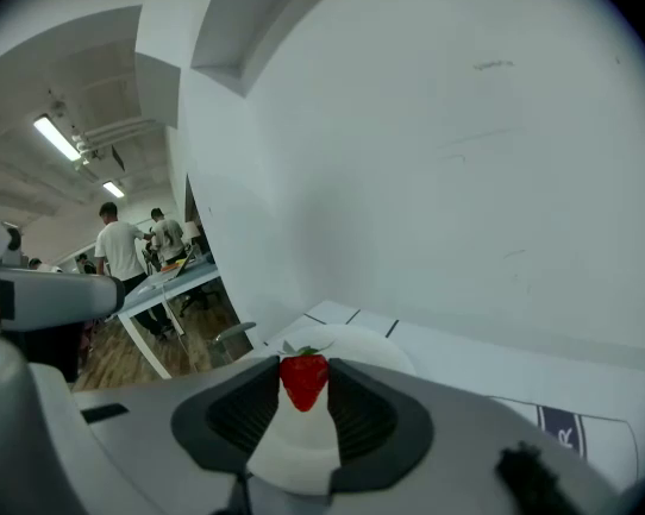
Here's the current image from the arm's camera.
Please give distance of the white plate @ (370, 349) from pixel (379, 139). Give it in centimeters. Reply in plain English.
Between the white plate @ (370, 349) and pixel (379, 139), the distance is 28.6 centimeters.
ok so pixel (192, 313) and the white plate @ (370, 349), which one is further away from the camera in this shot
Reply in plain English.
Comparing how far pixel (192, 313) and the white plate @ (370, 349) are from the camera, the farther is pixel (192, 313).
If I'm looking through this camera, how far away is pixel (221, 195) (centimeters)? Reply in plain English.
Seen from the camera, pixel (221, 195) lies at a depth of 45.5 centimeters.
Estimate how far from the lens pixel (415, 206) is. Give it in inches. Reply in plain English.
The camera is separated from pixel (415, 206) by 9.8 inches.
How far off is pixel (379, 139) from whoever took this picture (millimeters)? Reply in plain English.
The depth of pixel (379, 139) is 248 millimeters.
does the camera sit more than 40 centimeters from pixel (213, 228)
Yep
